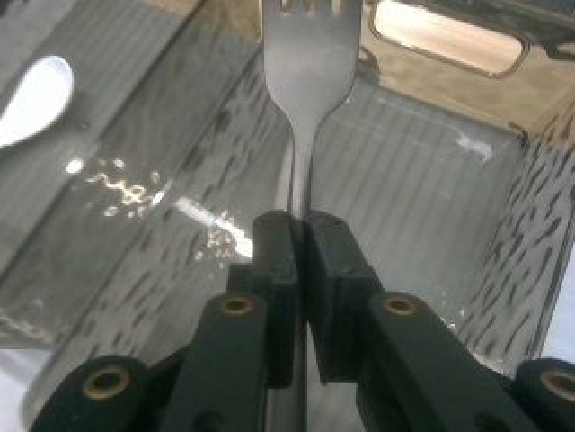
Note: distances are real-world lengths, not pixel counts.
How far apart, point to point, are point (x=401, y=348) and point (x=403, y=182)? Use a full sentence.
The vector from point (x=401, y=348) to point (x=403, y=182) has a length of 7.8 in.
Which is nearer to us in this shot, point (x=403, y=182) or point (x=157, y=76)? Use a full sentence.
For point (x=403, y=182) versus point (x=157, y=76), closer to the camera is point (x=157, y=76).
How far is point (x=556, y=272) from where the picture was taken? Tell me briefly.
The camera sees point (x=556, y=272) at a depth of 5.9 in.
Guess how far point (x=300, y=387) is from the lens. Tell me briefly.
Measured from the camera, point (x=300, y=387) is 3.5 in away.
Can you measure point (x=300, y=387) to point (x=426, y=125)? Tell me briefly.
The Euclidean distance from point (x=300, y=387) to point (x=426, y=125) measures 8.5 in.
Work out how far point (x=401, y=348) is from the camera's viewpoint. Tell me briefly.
Along the camera's viewing axis, point (x=401, y=348) is 2.4 in out.
